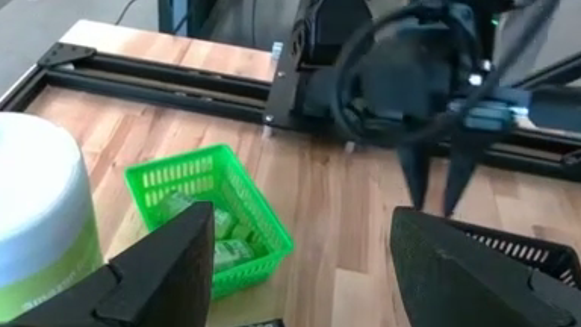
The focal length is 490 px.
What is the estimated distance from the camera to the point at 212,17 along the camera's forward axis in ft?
7.483

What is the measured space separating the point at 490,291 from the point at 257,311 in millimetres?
399

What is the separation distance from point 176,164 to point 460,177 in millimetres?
283

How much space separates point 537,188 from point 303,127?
302 mm

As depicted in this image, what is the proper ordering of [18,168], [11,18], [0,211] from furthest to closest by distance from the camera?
[11,18] → [18,168] → [0,211]

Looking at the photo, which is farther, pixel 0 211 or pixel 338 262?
pixel 338 262

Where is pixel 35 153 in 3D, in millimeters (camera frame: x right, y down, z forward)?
(-139, -5, 259)

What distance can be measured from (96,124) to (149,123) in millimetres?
66

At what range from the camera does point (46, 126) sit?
27.6 centimetres

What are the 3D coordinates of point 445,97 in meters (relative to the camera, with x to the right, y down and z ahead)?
(0.090, -0.038, 0.289)

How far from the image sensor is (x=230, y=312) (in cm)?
44.2

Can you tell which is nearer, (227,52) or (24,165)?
(24,165)

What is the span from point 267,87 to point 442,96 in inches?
16.44

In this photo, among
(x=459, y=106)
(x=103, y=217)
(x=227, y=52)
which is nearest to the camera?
(x=459, y=106)

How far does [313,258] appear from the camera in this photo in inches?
19.73

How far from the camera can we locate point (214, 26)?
2.240 metres

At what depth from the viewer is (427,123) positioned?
12.01 inches

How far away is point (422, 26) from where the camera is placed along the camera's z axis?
0.996ft

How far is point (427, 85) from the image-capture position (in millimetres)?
284

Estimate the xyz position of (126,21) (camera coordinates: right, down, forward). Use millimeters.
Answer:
(-879, -757, 2549)

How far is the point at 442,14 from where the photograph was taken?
299 millimetres

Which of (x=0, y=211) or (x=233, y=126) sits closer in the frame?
(x=0, y=211)

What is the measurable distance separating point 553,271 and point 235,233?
0.312 metres
